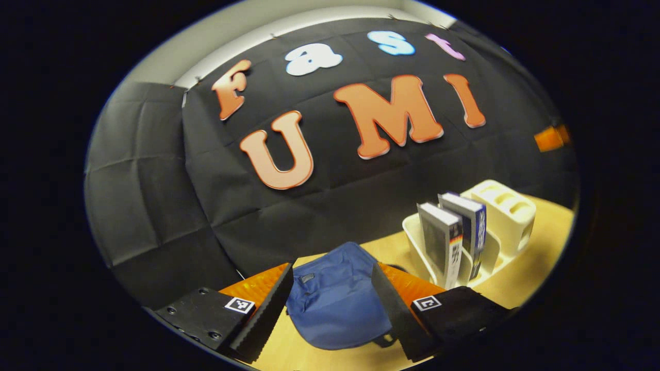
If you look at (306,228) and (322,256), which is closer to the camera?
(322,256)

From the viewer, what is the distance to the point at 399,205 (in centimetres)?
63.8

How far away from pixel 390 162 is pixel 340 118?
0.265m

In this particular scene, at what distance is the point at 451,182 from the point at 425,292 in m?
0.663

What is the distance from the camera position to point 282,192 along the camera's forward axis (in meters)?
0.705

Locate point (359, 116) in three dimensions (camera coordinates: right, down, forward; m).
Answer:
(0.113, -0.292, 0.542)

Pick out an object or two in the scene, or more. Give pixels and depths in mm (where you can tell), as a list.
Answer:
- bag [338,302]: 322 mm
- wooden table [535,278]

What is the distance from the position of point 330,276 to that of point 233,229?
0.554m

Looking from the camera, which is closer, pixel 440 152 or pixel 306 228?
pixel 440 152

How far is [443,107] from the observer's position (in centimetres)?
45.2

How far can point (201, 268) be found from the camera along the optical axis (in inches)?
20.85

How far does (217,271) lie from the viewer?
0.612 metres

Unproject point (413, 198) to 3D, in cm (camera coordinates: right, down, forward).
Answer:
(35.5, 5.0, 61.7)

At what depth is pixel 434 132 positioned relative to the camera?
0.494 metres

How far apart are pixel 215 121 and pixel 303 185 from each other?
0.610 metres

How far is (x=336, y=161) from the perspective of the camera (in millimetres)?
620

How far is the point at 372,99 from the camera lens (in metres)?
0.507

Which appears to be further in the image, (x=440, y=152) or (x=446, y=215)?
(x=440, y=152)
